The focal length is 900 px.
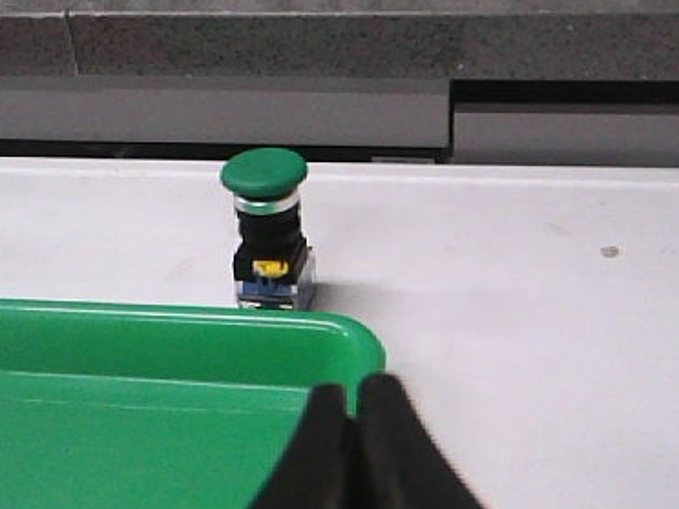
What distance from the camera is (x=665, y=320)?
0.41 metres

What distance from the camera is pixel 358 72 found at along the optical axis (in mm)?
512

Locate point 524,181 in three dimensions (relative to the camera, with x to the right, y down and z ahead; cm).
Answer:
(10.8, -4.3, 52.2)

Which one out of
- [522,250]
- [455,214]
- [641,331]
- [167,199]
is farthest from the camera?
[167,199]

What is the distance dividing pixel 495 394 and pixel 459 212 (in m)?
0.15

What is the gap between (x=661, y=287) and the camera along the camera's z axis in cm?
42.8

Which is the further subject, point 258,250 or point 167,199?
point 167,199

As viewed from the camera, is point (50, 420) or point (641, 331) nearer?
point (50, 420)

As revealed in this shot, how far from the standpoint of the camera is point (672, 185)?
1.665 ft

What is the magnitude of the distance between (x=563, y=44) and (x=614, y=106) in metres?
0.06

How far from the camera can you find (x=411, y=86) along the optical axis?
0.52 meters

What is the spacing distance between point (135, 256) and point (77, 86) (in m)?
0.14

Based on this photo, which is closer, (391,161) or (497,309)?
(497,309)

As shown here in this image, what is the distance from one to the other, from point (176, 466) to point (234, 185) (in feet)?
0.38

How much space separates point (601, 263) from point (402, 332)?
0.11 metres

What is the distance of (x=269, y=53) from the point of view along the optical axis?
0.52 metres

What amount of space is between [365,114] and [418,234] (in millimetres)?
102

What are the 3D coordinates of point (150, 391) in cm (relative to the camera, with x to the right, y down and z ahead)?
(-8.0, 5.8, 38.7)

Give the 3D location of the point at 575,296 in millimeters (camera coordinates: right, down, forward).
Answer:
(112, 20, 427)

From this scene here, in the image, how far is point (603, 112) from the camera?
519 mm

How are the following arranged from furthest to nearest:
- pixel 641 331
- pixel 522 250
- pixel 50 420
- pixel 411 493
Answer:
1. pixel 522 250
2. pixel 641 331
3. pixel 50 420
4. pixel 411 493

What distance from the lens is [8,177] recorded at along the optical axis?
56.7 centimetres

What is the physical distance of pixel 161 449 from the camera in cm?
35.8
